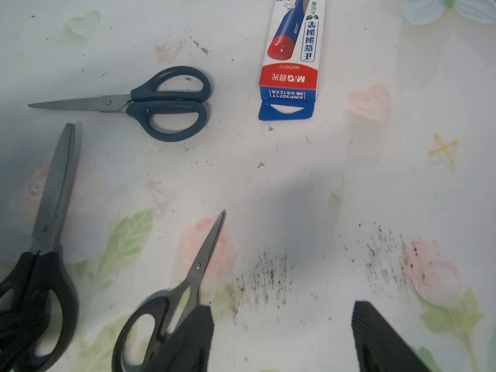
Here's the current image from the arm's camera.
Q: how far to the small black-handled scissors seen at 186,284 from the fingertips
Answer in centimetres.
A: about 10.0 centimetres
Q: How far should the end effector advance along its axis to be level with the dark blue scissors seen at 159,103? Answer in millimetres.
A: about 150 millimetres
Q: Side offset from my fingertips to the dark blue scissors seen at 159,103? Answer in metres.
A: 0.102 metres to the left
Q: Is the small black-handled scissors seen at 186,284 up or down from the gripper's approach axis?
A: down
